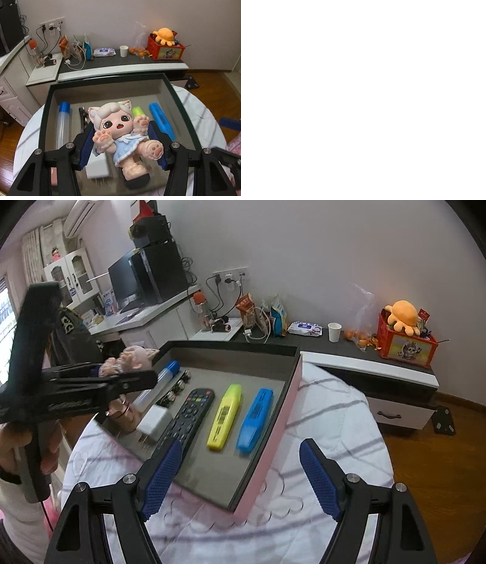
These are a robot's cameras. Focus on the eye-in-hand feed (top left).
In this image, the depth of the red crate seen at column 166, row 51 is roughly 89.6cm.
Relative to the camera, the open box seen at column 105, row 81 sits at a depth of 25.2cm.
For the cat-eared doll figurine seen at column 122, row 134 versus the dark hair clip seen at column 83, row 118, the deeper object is the dark hair clip.
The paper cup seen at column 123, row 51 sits 91.6cm from the camera.
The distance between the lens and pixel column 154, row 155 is 7.2cm.
